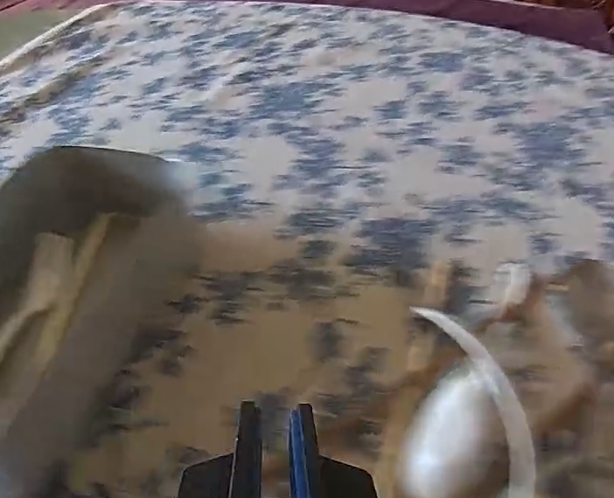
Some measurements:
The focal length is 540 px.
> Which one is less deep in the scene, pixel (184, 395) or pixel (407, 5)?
Pixel (184, 395).
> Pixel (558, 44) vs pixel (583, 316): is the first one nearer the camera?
No.
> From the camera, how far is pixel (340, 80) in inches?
~19.7 inches.
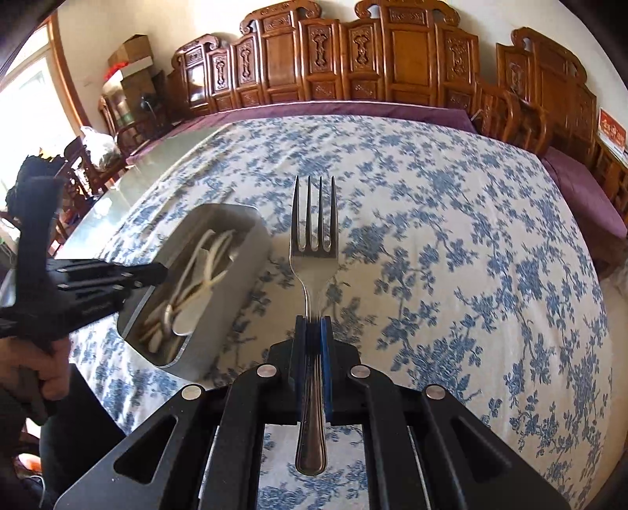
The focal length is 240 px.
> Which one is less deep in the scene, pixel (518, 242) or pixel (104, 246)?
Pixel (518, 242).
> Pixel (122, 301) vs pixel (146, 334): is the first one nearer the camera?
Yes.
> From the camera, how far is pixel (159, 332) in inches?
~9.5 inches.
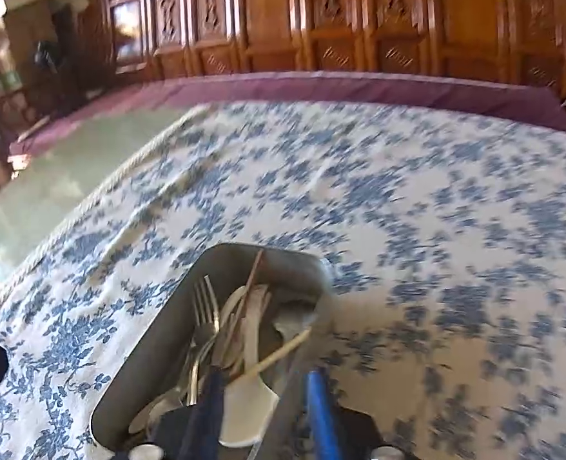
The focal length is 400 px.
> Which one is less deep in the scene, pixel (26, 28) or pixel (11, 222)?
Pixel (11, 222).
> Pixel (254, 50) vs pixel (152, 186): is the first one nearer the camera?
No.
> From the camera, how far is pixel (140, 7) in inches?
~59.2 inches.
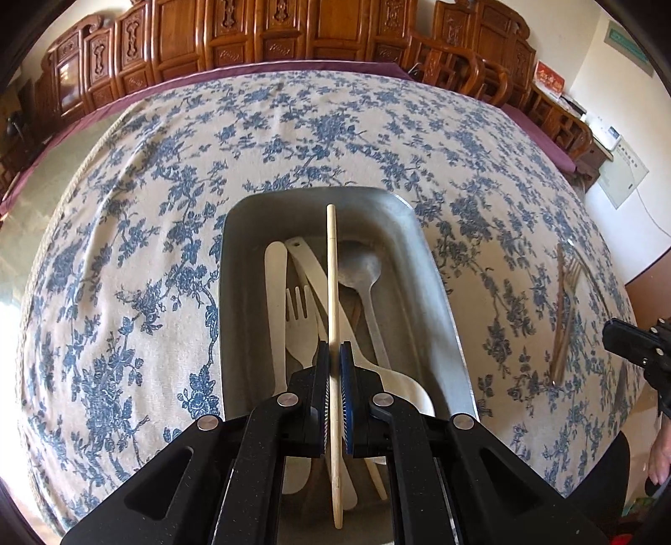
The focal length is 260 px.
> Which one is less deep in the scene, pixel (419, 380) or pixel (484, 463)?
Pixel (484, 463).
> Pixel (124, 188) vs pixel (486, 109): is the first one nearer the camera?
Yes.
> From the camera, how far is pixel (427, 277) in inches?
~6.0 inches.
